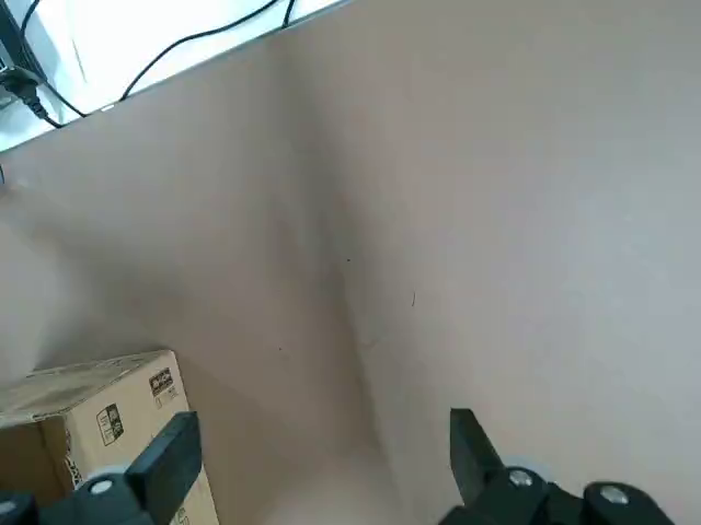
distance camera to point (605, 450) (cm)	53.9
the box @ (104, 411) / point (67, 200) distance (cm)	31.8
distance from point (309, 90) to point (67, 222) (cm)	38.8
distance from point (642, 42) to point (131, 353) (cm)	76.4
greater camera distance (point (642, 42), point (131, 353))	point (131, 353)
depth at the box @ (104, 411) (cm)	44.4
camera-to-point (167, 37) distance (cm)	55.4
point (309, 90) observed depth (cm)	53.6
